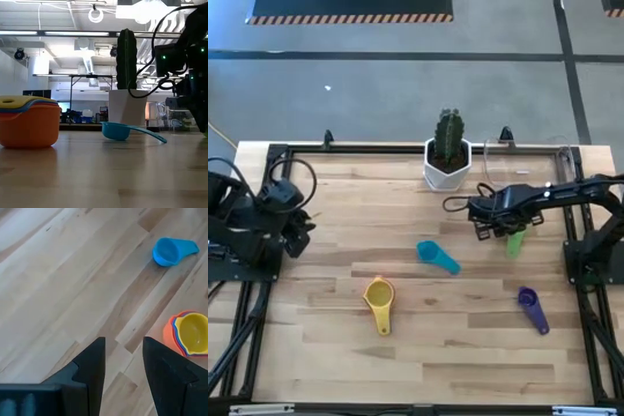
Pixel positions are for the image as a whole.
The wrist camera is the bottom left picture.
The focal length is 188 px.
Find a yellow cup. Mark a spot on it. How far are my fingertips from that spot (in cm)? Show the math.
Where the fingertips would meet: pixel (126, 346), depth ≈ 11.0 cm
Yellow cup: pixel (200, 336), depth ≈ 34.9 cm
Ahead = object depth - fingertip depth = 34.9 - 11.0 = 23.9 cm
Right of the fingertips ≈ 16.0 cm
Down from the fingertips ≈ 2.4 cm
Distance = √(ahead² + right² + down²) = √(23.9² + 16.0² + 2.4²) = 28.9 cm
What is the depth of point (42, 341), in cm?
34.2
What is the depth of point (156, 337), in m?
0.378
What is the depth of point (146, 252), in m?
0.423
